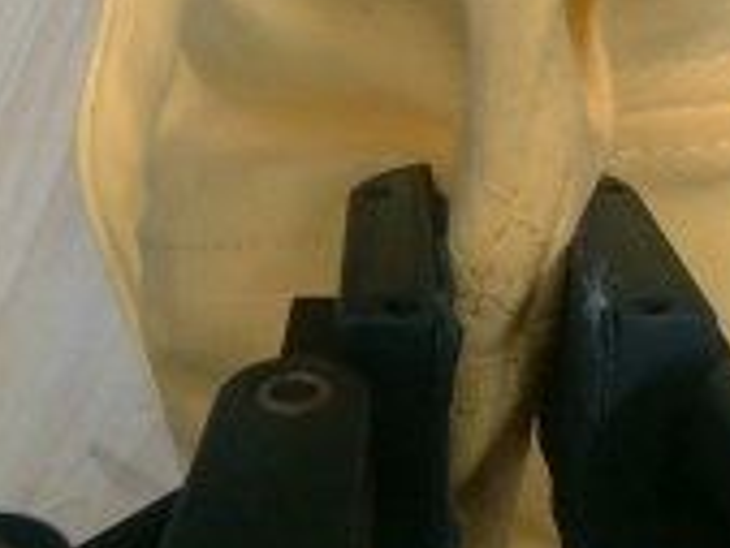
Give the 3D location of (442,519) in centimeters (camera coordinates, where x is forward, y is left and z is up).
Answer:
(8.6, -0.7, -2.2)

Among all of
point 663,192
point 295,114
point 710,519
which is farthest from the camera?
point 295,114

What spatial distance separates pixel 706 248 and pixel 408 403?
0.06 meters

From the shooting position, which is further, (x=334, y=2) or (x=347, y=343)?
(x=334, y=2)

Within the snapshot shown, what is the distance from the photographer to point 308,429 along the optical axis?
0.07 metres

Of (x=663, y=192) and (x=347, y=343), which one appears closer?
(x=347, y=343)

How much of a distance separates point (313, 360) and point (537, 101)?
0.108 feet

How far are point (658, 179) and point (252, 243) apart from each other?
0.06 meters

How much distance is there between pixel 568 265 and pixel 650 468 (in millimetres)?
21

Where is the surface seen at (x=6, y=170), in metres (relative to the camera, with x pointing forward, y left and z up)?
(0.341, 0.130, 0.038)

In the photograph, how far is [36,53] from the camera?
33.5 centimetres

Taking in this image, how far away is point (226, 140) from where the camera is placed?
6.12 inches

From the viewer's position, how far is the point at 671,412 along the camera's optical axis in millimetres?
81

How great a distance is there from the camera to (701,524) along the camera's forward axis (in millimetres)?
76

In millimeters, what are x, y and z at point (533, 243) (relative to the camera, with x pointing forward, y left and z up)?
(91, -16, 3)

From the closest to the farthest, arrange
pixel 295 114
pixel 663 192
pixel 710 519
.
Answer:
pixel 710 519, pixel 663 192, pixel 295 114

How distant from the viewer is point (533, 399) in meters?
0.10

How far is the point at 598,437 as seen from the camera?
82 millimetres

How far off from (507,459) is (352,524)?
4.0 centimetres

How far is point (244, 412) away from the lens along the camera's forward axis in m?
0.07

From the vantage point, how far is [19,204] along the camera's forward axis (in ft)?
1.12

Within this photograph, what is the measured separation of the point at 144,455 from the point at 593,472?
10.78 inches
